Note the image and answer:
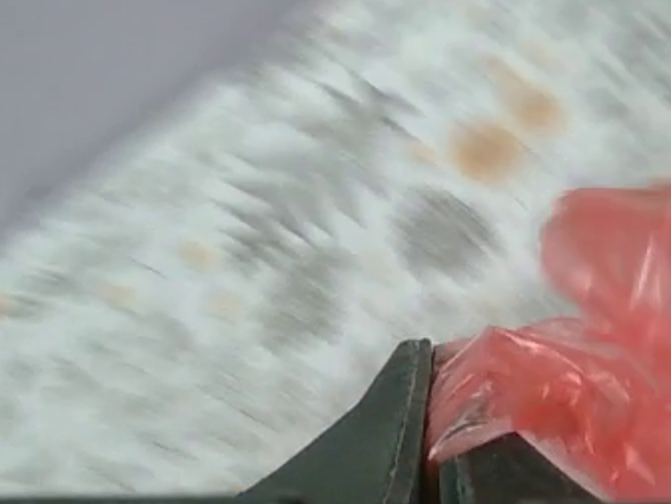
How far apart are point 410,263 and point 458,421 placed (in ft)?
1.12

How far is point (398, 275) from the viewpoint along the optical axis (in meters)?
0.44

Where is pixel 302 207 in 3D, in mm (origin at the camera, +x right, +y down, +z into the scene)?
(-19, -27, 482)

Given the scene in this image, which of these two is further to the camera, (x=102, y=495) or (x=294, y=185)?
(x=294, y=185)

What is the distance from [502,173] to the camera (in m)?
0.45

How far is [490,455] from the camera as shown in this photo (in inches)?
3.50

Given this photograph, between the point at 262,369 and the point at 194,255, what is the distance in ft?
0.30

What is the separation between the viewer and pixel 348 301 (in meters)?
0.45

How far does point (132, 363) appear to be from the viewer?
0.48 metres

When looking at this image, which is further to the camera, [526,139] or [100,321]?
[100,321]

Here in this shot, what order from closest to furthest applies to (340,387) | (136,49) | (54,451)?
(340,387), (54,451), (136,49)

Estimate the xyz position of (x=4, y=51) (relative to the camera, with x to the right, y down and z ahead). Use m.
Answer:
(-0.198, -0.121, 0.504)

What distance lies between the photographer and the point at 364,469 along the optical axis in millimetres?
86

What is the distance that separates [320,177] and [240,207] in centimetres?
5.4

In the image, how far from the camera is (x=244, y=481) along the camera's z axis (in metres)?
0.42

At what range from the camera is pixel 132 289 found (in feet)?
1.64

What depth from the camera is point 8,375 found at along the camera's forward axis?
0.51 m

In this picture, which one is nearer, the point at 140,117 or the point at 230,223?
the point at 230,223

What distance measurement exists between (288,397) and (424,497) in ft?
1.12

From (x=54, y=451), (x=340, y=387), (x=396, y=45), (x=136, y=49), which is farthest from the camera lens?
(x=136, y=49)

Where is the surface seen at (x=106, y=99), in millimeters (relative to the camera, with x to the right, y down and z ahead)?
(-155, -104, 562)

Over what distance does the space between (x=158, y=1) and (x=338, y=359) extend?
272mm

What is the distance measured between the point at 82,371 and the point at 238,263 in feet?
0.37
